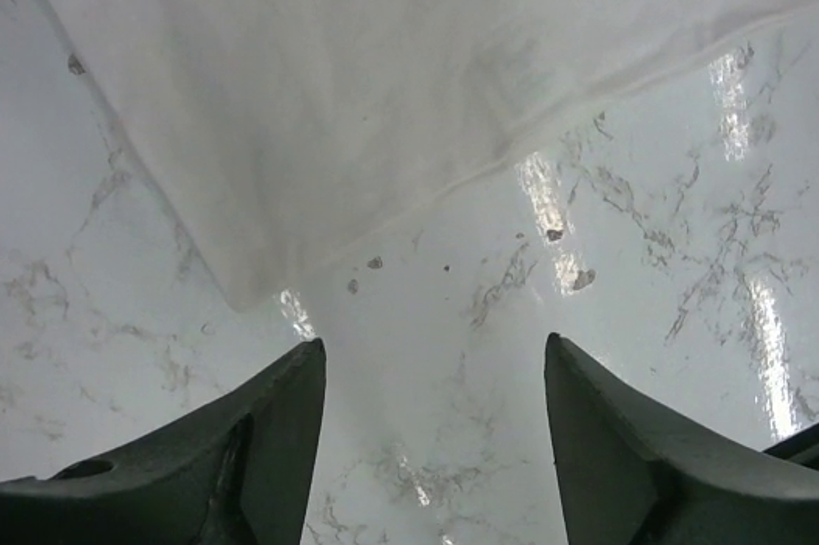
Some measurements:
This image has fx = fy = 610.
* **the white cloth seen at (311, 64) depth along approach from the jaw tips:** 10 cm
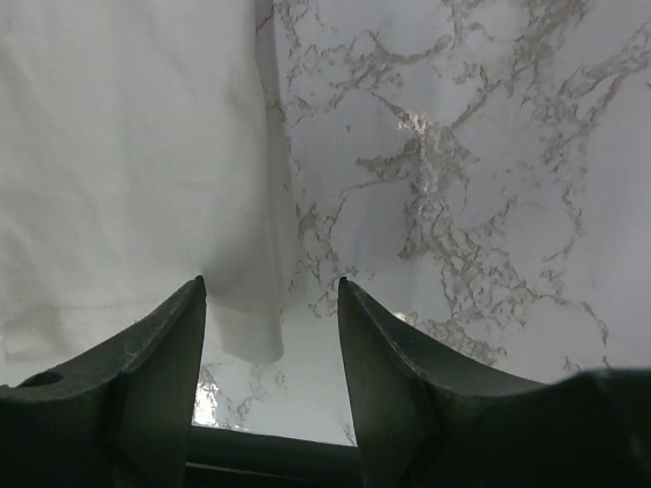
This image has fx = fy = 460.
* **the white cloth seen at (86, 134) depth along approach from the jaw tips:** 4 cm
